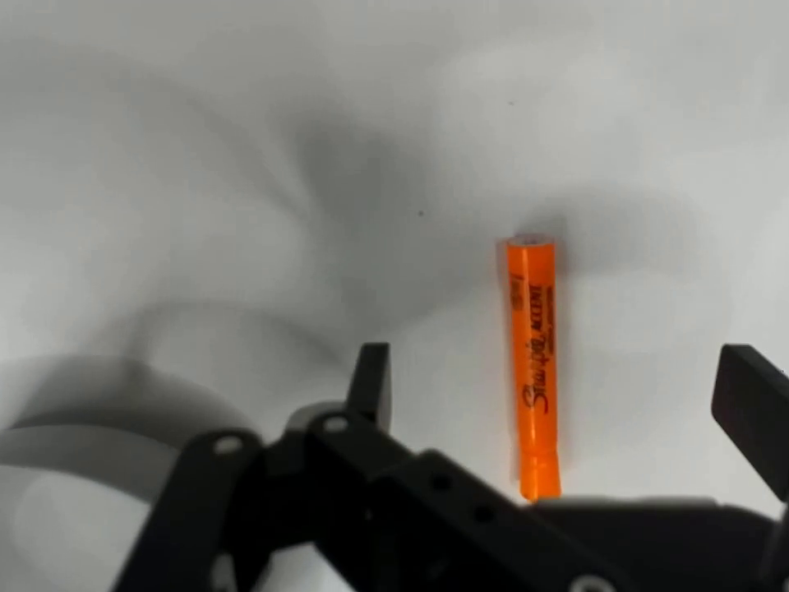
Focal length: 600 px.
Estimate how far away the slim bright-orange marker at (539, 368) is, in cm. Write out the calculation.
Real span: about 1.8 cm
Edges: (512, 369), (556, 368)
Span in pixels = sqrt((556 - 512)^2 + (369 - 368)^2) = 44 px
Depth = focal length * real span / span in pixels = 600 * 1.8 / 44 = 24.5 cm
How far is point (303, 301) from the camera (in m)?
0.25
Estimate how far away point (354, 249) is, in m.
0.24
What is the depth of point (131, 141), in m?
0.22
